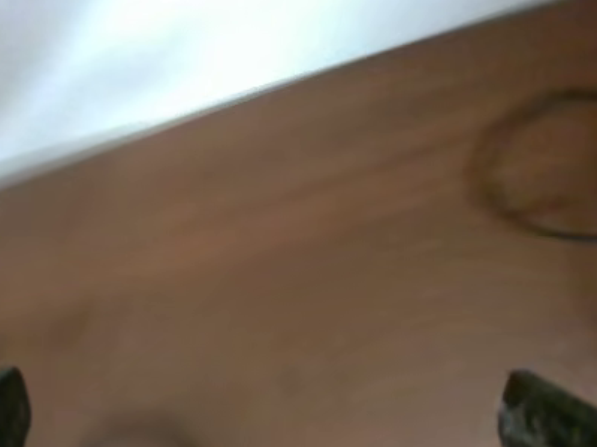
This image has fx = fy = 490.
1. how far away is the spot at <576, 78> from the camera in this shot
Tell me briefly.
I'd estimate 0.434 meters.
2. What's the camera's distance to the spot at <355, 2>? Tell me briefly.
0.383 meters from the camera.
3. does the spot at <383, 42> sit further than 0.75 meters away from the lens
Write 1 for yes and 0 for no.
0
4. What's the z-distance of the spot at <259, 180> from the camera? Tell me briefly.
That's 0.449 meters.
